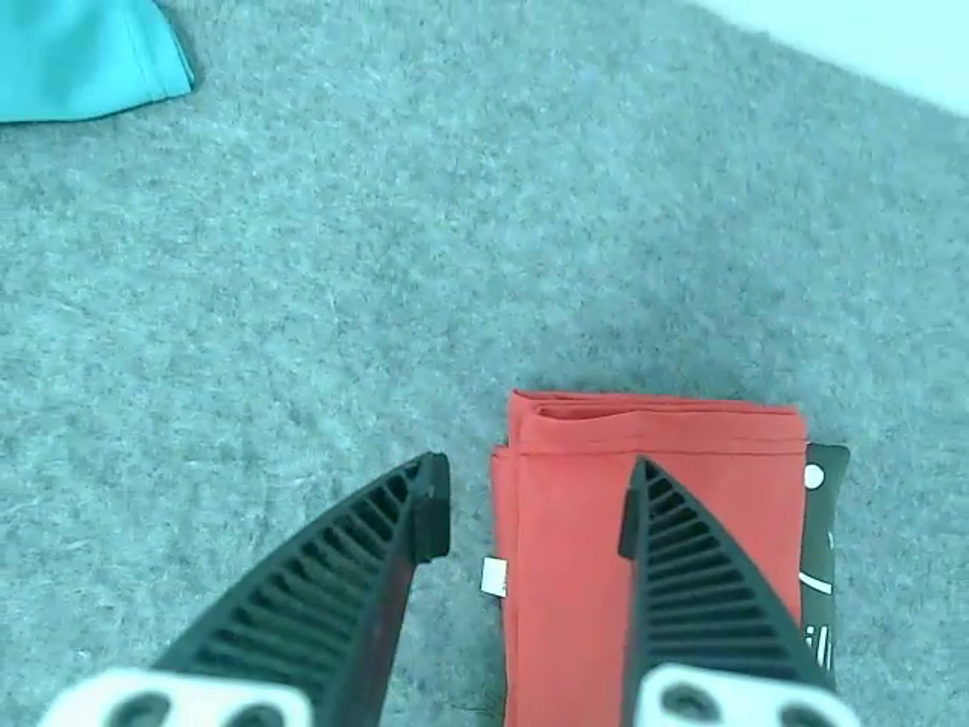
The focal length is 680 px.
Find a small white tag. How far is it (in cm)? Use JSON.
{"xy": [495, 568], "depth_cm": 29.9}
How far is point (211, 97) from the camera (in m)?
0.326
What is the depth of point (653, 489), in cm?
12.3
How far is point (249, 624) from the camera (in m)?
0.087
